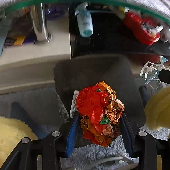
farther one between the mask at x=151, y=74 and the red tin at x=141, y=27	The red tin
the dark grey bin at x=92, y=72 to the red tin at x=141, y=27 dist	25.3 centimetres
the spray bottle at x=85, y=23 observed depth	26.7 centimetres
lens-to-grey rug at x=37, y=100 distance	41.8 centimetres
pixel x=27, y=103 compared to the dark grey bin at x=92, y=72, nearer	The dark grey bin at x=92, y=72
pixel x=136, y=140 depth estimate	6.7 centimetres
more remote of pixel x=137, y=5 and pixel x=43, y=126	Pixel x=43, y=126
